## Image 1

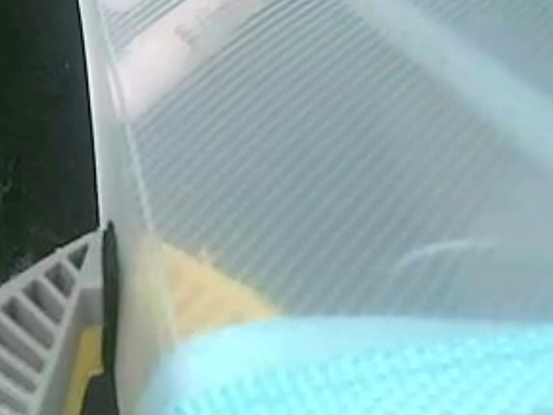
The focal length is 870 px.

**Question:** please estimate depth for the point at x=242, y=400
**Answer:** 3.5 inches.

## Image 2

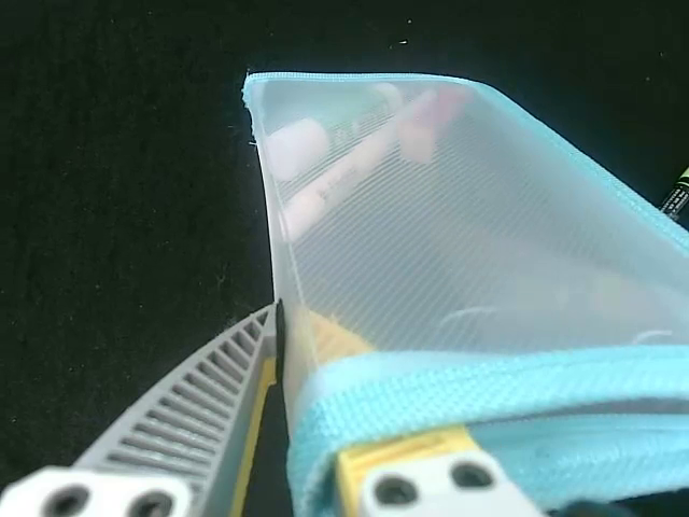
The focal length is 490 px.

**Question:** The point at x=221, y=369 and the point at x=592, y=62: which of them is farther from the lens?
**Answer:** The point at x=592, y=62.

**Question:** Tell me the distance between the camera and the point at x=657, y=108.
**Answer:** 11.2 inches.

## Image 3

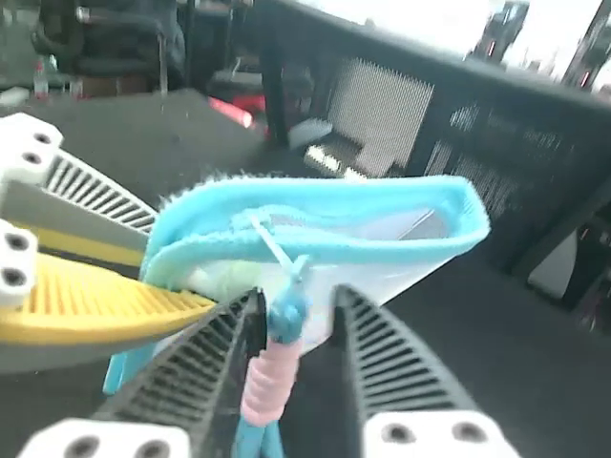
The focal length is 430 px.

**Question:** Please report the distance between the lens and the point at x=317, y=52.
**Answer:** 20.6 inches.

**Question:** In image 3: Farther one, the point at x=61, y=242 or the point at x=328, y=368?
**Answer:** The point at x=328, y=368.

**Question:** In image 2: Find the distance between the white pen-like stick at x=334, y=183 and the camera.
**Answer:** 9.1 inches.

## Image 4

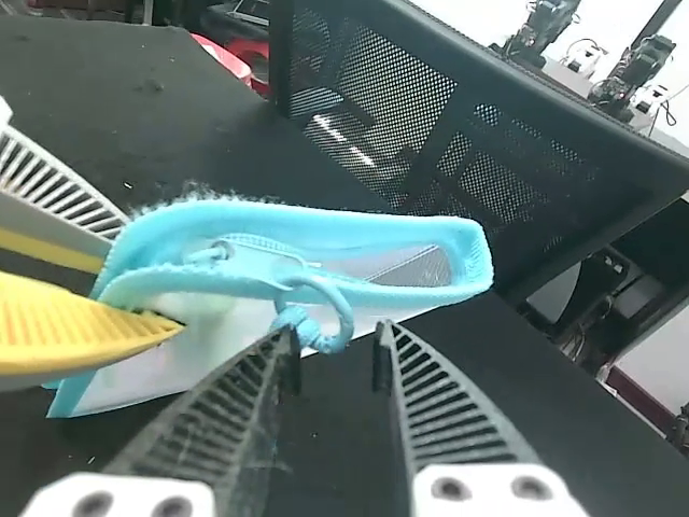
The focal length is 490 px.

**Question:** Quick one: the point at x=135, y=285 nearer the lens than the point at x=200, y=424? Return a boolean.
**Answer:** False

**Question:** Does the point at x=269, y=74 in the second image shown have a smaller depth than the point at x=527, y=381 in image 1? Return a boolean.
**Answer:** False

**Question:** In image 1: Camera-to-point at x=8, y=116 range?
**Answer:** 9.7 inches.

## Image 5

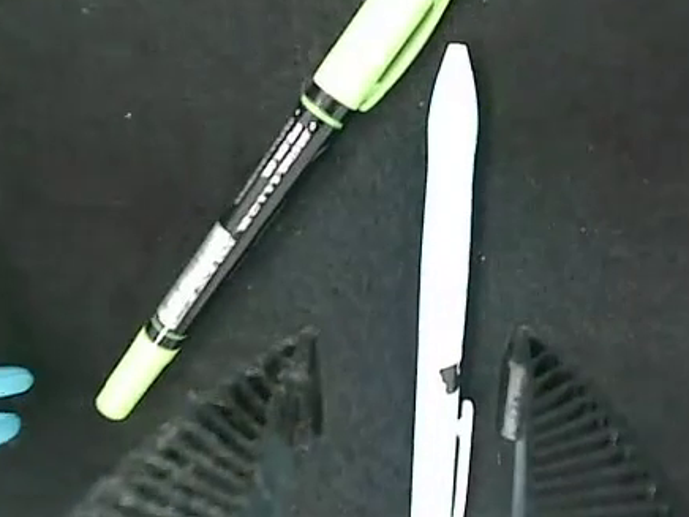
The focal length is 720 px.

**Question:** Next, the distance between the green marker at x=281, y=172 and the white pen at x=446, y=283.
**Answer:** 1.9 inches.

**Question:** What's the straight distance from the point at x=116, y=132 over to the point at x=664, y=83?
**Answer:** 5.0 inches.

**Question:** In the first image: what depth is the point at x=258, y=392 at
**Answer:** 3.5 inches.

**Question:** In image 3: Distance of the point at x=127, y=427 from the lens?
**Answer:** 2.9 inches.

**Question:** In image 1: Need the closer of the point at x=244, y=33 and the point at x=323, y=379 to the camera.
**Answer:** The point at x=323, y=379.

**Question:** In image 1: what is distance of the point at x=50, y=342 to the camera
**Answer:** 4.4 inches.

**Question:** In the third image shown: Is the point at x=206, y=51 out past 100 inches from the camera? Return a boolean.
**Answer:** False

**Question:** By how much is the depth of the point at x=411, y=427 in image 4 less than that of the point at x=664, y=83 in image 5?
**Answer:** 2.4 inches.

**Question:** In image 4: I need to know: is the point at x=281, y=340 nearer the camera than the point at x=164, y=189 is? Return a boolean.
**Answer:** True

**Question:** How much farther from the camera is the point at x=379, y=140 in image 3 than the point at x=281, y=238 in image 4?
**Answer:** 15.9 inches.

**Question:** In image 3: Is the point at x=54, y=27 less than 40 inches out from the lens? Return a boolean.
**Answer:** False

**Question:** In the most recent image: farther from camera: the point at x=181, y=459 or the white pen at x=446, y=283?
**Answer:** The white pen at x=446, y=283.

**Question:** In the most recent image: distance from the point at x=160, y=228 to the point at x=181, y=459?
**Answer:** 3.6 inches.

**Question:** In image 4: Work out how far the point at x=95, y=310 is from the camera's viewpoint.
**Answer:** 5.2 inches.

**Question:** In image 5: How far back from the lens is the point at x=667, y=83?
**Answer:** 6.2 inches.

